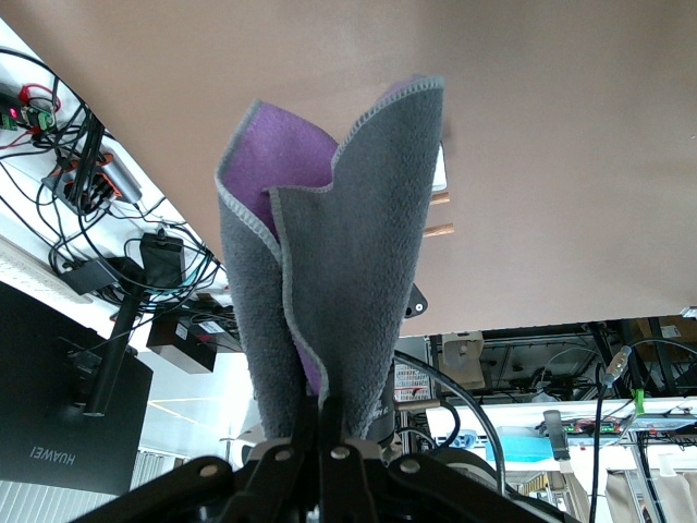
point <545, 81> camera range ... 557 millimeters
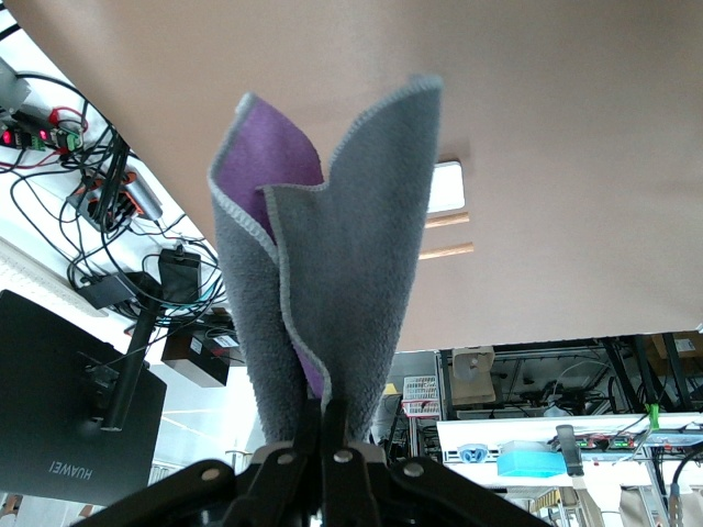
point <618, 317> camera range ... 1063 millimeters
